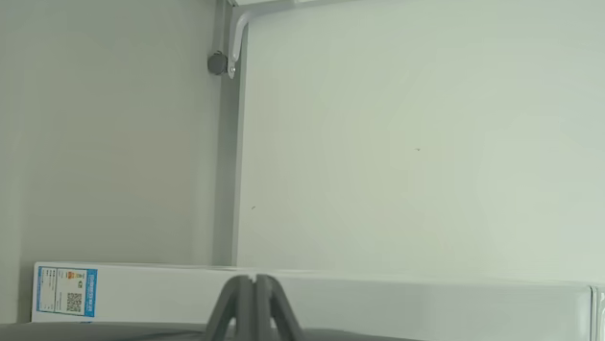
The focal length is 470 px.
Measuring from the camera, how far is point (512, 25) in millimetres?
939

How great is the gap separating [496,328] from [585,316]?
7.4cm

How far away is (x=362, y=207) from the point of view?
38.18 inches

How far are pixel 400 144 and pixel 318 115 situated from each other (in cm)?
18.0

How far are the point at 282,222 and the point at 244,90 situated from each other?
1.007ft

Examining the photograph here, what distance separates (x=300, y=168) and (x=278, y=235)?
15.2 cm

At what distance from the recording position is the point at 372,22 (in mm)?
1007

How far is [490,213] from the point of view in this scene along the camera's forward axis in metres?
0.91

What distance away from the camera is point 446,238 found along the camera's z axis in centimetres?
92.5

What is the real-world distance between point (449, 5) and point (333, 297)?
715 mm

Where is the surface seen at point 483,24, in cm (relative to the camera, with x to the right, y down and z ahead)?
(33.8, -27.2, 95.2)

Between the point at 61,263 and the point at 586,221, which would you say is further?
the point at 586,221

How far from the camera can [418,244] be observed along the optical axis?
935 millimetres

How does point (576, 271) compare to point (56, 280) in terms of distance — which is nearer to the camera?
point (56, 280)

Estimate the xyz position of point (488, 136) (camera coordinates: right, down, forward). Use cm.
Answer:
(34.5, -5.9, 92.8)

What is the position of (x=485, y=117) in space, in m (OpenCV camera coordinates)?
(0.340, -0.095, 0.932)

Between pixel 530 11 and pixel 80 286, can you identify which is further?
pixel 530 11

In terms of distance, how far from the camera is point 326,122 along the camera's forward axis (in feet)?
3.31

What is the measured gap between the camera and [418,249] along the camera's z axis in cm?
93.4

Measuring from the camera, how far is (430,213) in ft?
3.08

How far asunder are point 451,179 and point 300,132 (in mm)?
318
